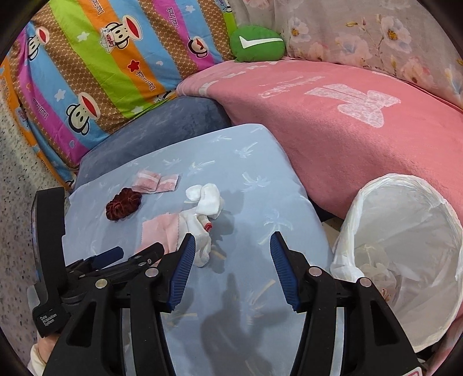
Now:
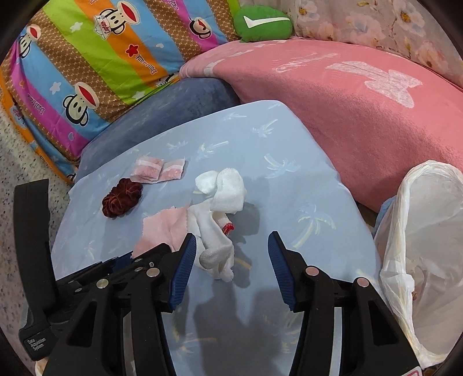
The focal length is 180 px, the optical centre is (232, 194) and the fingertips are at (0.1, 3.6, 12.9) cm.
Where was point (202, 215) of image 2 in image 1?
[190, 218]
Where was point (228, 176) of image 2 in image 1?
[208, 188]
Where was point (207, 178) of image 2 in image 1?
[195, 190]
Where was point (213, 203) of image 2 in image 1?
[198, 208]
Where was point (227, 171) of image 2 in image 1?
[208, 185]
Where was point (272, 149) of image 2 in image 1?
[250, 168]
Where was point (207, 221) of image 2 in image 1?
[193, 222]
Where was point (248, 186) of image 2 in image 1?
[227, 197]
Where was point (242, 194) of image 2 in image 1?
[219, 202]
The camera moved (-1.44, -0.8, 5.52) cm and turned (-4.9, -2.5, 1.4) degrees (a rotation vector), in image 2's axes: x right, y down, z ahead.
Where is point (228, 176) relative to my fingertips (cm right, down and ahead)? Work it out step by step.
Same point in image 1: (208, 188)
Lens distortion: small
Without the rotation = (208, 188) rotated by (4.9, 2.5, -1.4) degrees = (216, 173)
Shift in x = 216 - 228 = -12 px
Pixels from centre = 216 - 232 = -16 px
Depth = (focal length * move right - pixels from centre * move ahead) / shift = (180 * (-1.44) - (-16) * 5.52) / (-12) = (-259.2 - (-88.32)) / (-12) = -170.88 / (-12) = 14.2 cm
Right of the camera = (x - centre x) * depth / focal length = (228 - 232) * 14.2 / 180 = -0.3 cm
Down from the camera = (y - centre y) * depth / focal length = (176 - 194) * 14.2 / 180 = -1.4 cm
Offset = (right, down, depth) - fingertips = (-0.3, -1.4, 14.2) - (0.1, 3.6, 12.9) = (-0.4, -5.0, 1.3) cm
Would the fingertips close on that exact spot? no
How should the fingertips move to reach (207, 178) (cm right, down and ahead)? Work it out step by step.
Same point in image 1: (195, 190)
Lens distortion: small
Without the rotation = (195, 190) rotated by (4.9, 2.5, -1.4) degrees = (203, 175)
Shift in x = 203 - 207 = -4 px, too small to triangulate
Depth by eye ≈ 15.1 cm
Right of the camera = (x - centre x) * depth / focal length = (207 - 232) * 15.1 / 180 = -2.1 cm
Down from the camera = (y - centre y) * depth / focal length = (178 - 194) * 15.1 / 180 = -1.3 cm
Offset = (right, down, depth) - fingertips = (-2.1, -1.3, 15.1) - (0.1, 3.6, 12.9) = (-2.2, -4.9, 2.2) cm
Would the fingertips close on that exact spot? no
